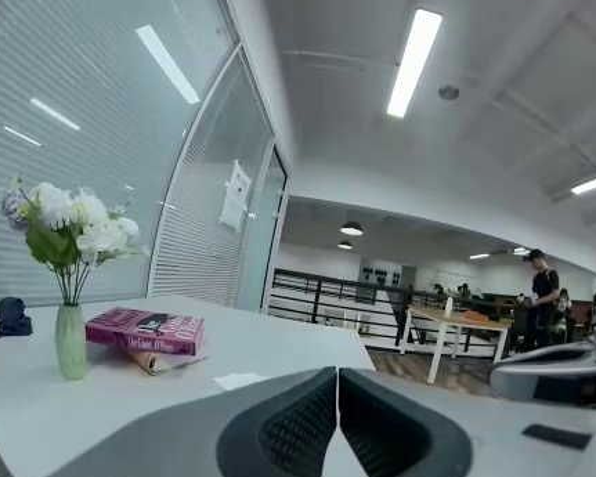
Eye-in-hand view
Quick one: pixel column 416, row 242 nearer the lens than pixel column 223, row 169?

no

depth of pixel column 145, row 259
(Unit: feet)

roughly 3 feet

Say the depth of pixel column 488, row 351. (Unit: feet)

roughly 8 feet

